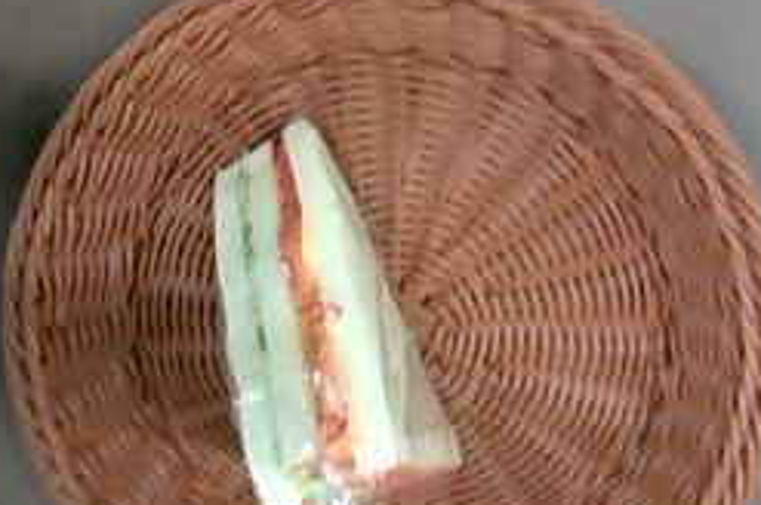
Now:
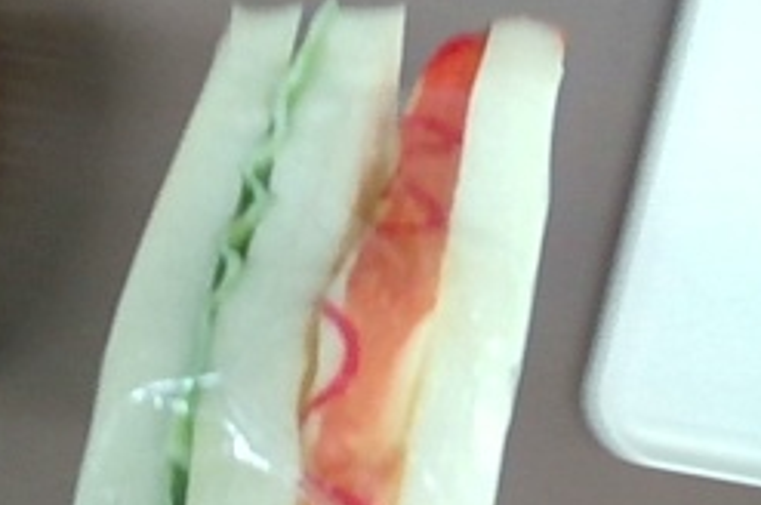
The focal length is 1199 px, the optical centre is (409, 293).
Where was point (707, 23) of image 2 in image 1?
out of view
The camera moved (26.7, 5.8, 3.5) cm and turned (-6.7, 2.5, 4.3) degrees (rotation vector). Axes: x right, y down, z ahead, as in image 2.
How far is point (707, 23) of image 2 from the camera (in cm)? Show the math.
In image 1: out of view, so can't triangulate
Depth ≈ 44.5 cm
